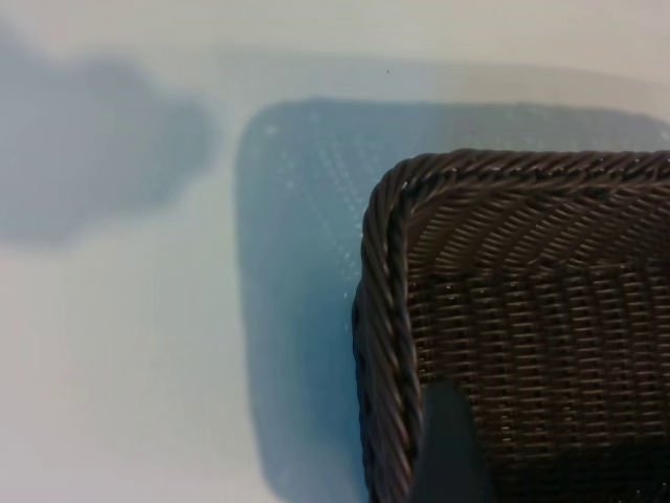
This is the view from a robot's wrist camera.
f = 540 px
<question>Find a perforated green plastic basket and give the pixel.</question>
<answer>This image doesn't seem to have a perforated green plastic basket in it.</answer>
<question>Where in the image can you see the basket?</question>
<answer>(393, 315)</answer>
